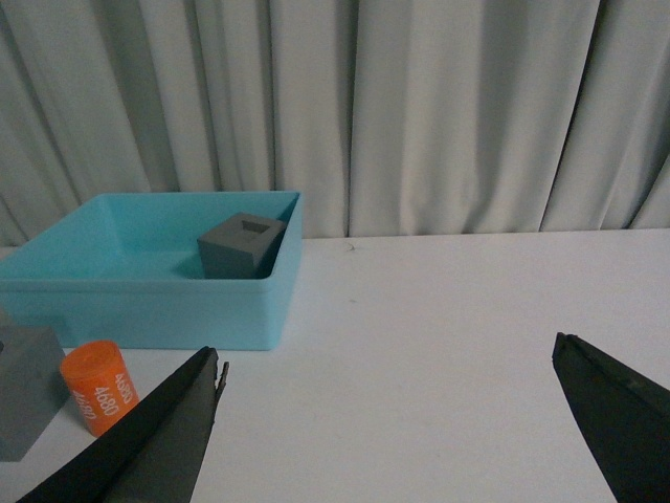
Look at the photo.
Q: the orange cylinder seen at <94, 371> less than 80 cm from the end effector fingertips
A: Yep
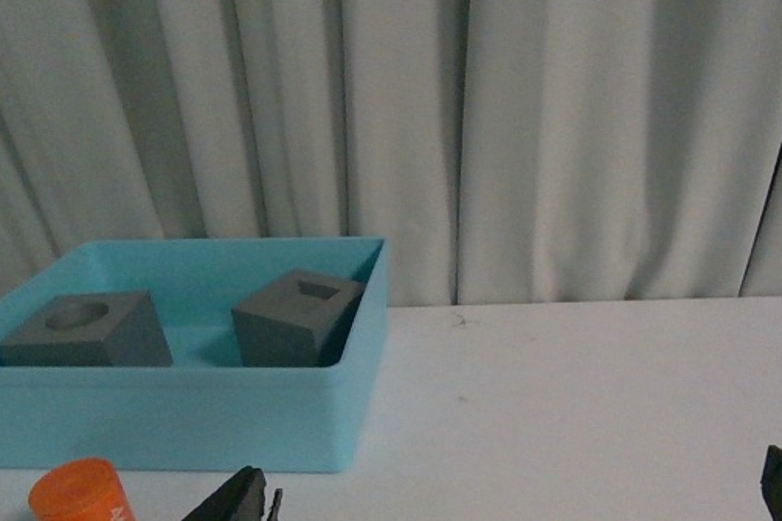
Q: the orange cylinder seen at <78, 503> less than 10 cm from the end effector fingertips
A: Nope
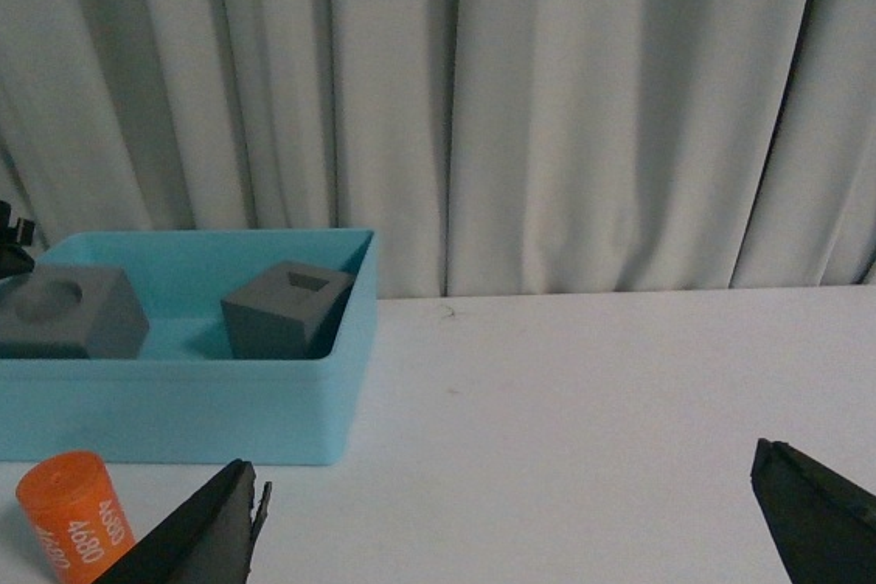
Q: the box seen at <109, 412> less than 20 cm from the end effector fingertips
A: Nope
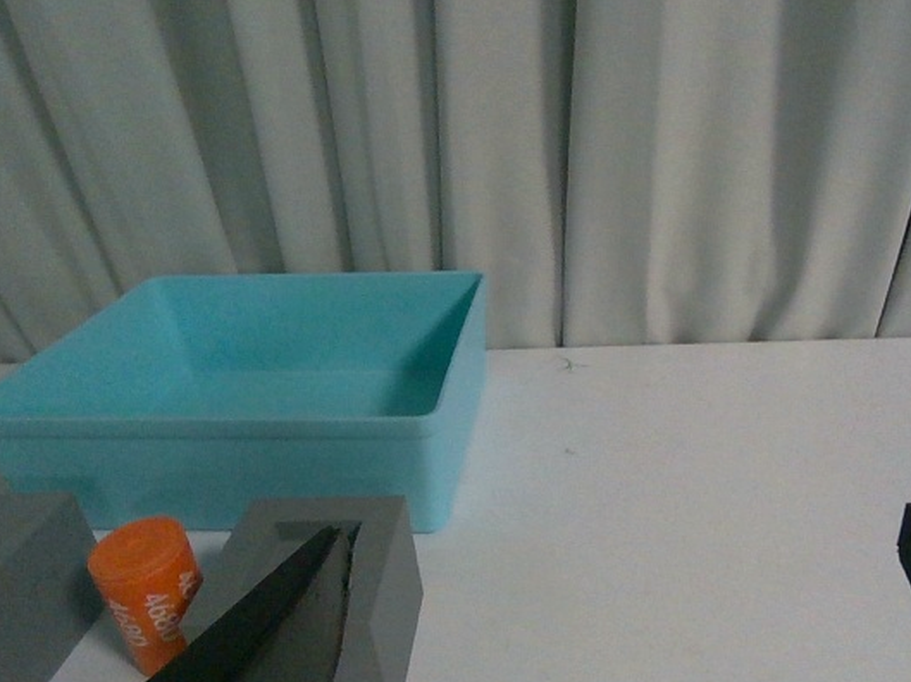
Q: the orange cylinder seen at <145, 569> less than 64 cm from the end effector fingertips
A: Yep
